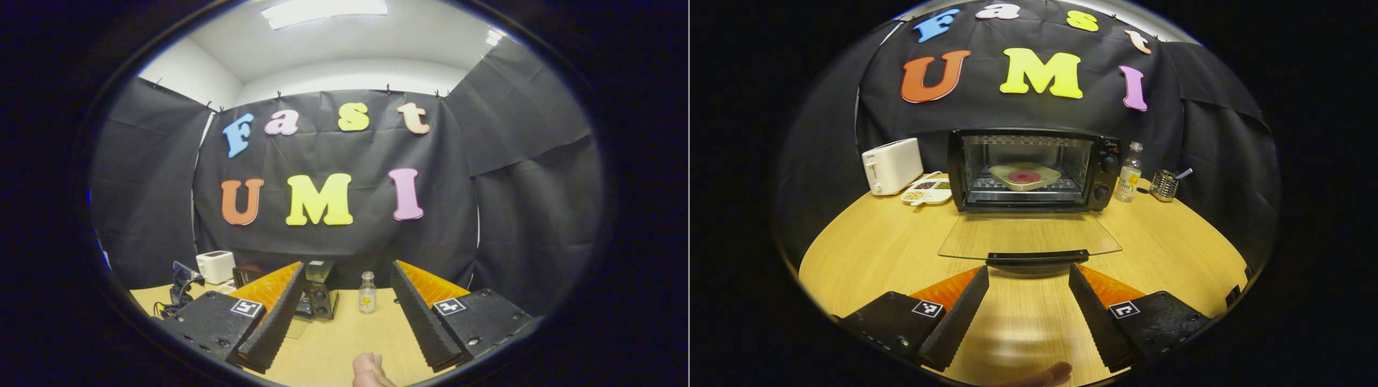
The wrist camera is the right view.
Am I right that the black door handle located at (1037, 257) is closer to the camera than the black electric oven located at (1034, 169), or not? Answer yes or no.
Yes.
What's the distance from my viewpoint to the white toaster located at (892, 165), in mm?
The white toaster located at (892, 165) has a depth from the camera of 362 mm.
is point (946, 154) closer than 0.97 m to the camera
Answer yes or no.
Yes.
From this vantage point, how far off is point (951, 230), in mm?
The range from the camera to point (951, 230) is 299 mm.
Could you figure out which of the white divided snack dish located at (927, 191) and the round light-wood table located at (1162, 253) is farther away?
Depth comparison of the white divided snack dish located at (927, 191) and the round light-wood table located at (1162, 253): the farther is the white divided snack dish.
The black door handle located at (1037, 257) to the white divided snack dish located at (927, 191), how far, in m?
The direct distance between the black door handle located at (1037, 257) and the white divided snack dish located at (927, 191) works out to 0.365 m.
